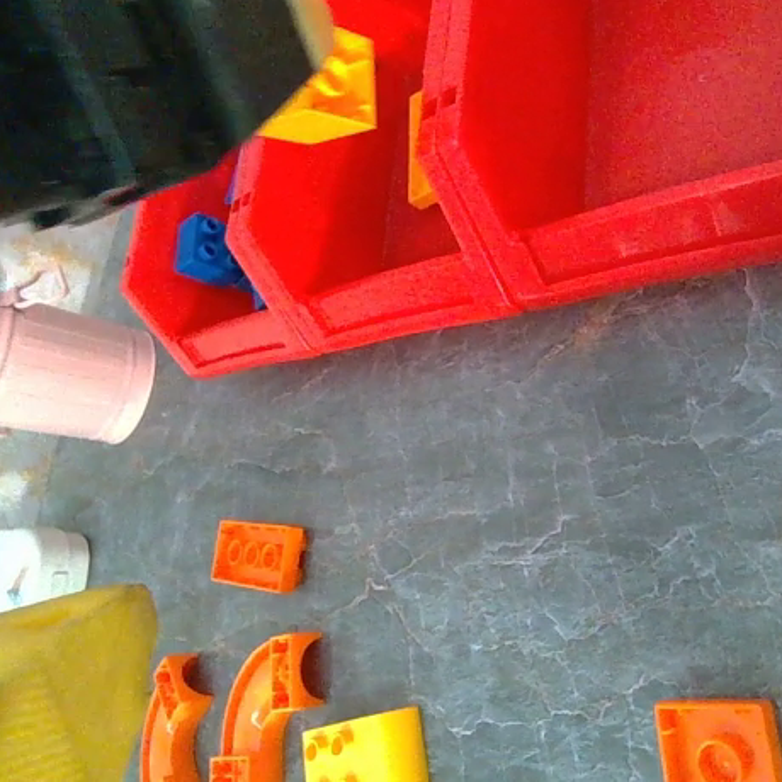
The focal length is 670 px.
A box must be placed so both the orange square and the yellow brick at (366,753) are to its right in the image. Which one should it sit just beside, the yellow brick at (366,753) or the orange square?

The yellow brick

If you cut the photo vertically between the orange square and the orange brick at (259,555), would the orange brick at (259,555) be on the right-hand piece?

No

If y counts upward from the bottom of the image, does min(y of the orange square, y of the orange brick at (259,555)) equal the y of the orange square?

Yes

In a coordinate system for this image where y increases upward, would the orange square get a lower y value than the orange brick at (259,555)?

Yes

With depth measured from the camera, does `depth(the orange brick at (259,555)) < depth(the orange square)` hold?

No

